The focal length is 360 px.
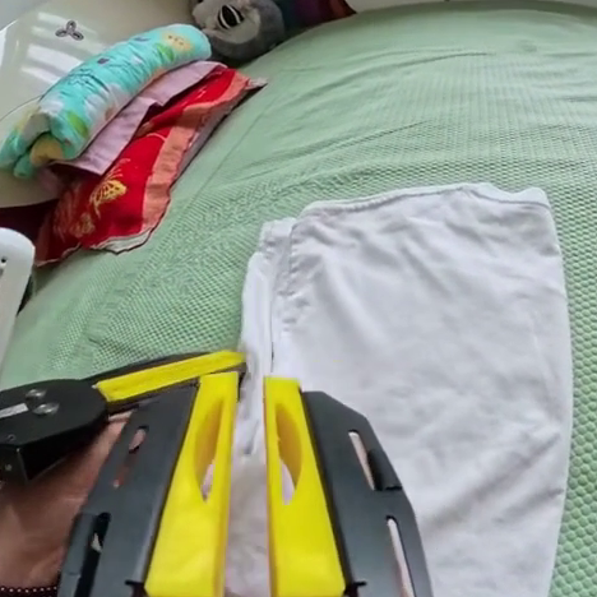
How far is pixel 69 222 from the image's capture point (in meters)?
0.689

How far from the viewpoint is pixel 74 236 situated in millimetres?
692

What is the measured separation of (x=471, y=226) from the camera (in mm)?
304

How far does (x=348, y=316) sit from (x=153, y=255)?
1.187ft

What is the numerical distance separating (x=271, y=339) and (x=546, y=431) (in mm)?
223

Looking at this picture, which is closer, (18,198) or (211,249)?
(211,249)

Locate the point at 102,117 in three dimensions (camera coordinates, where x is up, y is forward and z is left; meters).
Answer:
(0.381, 0.614, 0.368)

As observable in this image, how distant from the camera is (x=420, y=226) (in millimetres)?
323

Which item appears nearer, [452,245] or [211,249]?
[452,245]

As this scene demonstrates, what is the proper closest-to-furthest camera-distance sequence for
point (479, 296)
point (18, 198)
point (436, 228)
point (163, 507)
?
point (163, 507)
point (479, 296)
point (436, 228)
point (18, 198)

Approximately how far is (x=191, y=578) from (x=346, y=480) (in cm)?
4.1

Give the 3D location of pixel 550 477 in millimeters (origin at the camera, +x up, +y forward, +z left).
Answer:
(-98, 172, -161)

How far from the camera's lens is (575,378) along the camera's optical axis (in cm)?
20.3

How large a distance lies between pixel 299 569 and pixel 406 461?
0.184m

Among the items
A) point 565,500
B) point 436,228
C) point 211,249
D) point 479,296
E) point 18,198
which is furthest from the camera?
point 18,198

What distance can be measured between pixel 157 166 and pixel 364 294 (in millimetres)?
545

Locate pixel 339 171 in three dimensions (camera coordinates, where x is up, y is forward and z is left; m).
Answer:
(0.160, 0.445, -0.053)

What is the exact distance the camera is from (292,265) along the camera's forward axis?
344 millimetres

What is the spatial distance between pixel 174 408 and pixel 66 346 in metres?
0.520

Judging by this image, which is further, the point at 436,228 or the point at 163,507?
the point at 436,228

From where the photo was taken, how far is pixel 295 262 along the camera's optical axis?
345 mm

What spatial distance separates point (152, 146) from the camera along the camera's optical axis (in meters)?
0.672

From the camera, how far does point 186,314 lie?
1.287 ft
